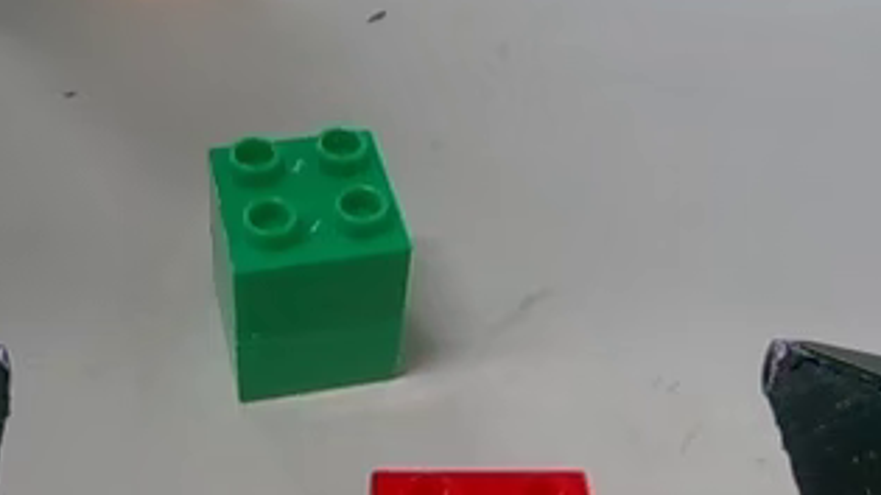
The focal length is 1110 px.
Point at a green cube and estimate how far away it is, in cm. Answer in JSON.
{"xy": [309, 225], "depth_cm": 18.0}
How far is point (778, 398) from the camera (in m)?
0.101
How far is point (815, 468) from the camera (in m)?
0.094
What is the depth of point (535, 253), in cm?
21.8
